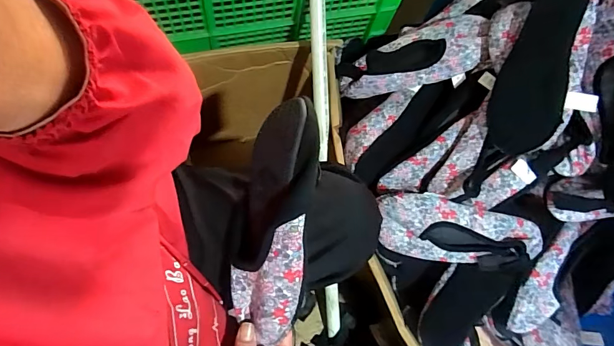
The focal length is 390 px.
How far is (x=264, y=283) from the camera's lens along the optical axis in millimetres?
367

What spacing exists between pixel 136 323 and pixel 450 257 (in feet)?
1.563

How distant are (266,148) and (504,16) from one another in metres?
0.452

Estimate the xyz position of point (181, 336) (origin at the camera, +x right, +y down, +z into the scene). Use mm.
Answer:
(-128, 164, 397)

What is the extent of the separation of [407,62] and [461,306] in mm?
394

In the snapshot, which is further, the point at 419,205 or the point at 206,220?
the point at 419,205

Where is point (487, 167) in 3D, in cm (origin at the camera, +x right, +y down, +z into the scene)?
(27.6, -1.1, 63.0)

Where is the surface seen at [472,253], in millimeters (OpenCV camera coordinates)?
(246, 119, 620)

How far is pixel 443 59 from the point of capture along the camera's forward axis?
63.0 centimetres

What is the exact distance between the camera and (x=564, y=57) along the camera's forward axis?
1.750 feet

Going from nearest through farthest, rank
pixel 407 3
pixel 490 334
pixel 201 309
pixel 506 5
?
pixel 201 309, pixel 506 5, pixel 490 334, pixel 407 3

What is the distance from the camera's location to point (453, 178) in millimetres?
617

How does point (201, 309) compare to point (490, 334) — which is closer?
point (201, 309)

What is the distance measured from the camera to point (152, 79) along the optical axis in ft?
0.569

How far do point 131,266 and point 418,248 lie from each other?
444mm

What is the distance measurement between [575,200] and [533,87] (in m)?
0.187

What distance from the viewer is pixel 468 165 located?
61.1 centimetres

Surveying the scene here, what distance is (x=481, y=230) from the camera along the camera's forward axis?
23.89 inches

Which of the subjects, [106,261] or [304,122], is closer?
[106,261]

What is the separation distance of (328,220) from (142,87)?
30.3cm

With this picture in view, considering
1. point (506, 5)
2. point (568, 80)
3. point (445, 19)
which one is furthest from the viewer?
point (445, 19)

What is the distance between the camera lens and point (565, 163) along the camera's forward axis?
0.571 m

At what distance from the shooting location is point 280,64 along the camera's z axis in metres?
0.713
